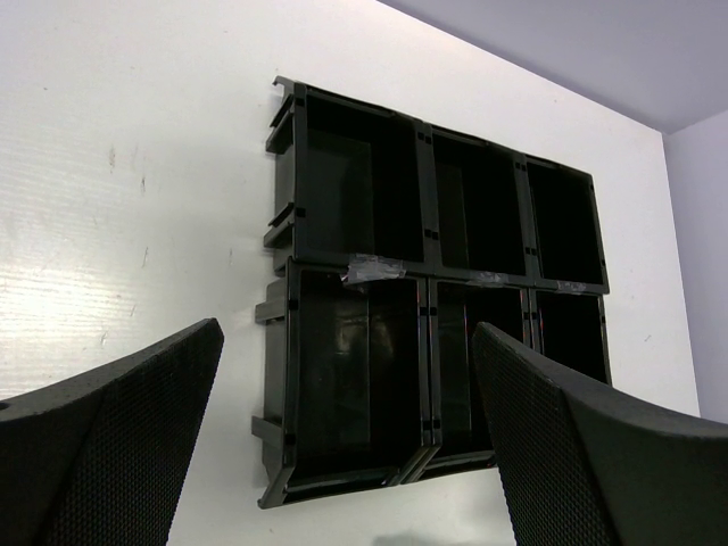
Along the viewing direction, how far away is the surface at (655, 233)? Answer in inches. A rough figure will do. 28 in
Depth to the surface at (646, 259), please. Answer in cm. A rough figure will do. 68 cm
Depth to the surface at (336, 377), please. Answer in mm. 394 mm
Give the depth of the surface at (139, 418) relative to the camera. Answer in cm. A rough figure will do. 10 cm
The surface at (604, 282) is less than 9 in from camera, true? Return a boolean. false
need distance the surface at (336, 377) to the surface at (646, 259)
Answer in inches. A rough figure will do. 22 in
